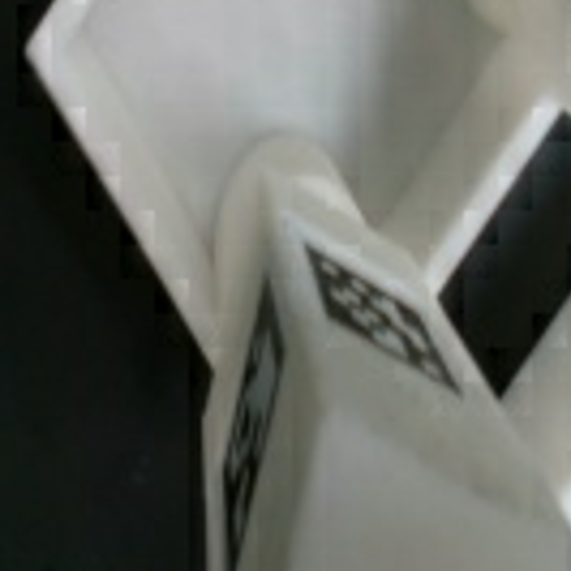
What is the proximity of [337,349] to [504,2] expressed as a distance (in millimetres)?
80

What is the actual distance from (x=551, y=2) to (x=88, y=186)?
3.83 inches

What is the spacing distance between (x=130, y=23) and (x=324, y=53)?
0.042 meters

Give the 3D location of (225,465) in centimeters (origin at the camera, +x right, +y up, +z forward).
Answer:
(-0.9, -1.6, 10.6)

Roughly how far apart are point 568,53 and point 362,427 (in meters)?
0.073

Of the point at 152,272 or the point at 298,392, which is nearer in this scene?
the point at 298,392

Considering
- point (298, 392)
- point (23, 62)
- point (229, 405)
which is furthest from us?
point (23, 62)

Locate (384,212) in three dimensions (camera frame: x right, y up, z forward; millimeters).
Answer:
(24, 10, 161)

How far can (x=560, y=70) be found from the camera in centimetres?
12.5

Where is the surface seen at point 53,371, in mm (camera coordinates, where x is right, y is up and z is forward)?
(-53, -11, 158)

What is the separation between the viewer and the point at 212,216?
0.507 feet

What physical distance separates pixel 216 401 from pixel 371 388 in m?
0.054

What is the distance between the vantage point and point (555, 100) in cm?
13.3

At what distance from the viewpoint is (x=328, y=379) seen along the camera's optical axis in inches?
2.78

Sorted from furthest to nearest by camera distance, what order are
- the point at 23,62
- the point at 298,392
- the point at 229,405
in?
the point at 23,62
the point at 229,405
the point at 298,392

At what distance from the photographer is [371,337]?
8.7 centimetres

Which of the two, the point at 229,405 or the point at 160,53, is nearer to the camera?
the point at 229,405

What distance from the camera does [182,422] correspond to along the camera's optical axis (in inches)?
6.46

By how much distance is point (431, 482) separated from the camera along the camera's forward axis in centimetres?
6.9

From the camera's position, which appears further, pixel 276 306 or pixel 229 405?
pixel 229 405

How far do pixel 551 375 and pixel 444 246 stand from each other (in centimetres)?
3.8

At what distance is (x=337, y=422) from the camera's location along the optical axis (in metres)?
0.067

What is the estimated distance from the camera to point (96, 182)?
15.1 cm
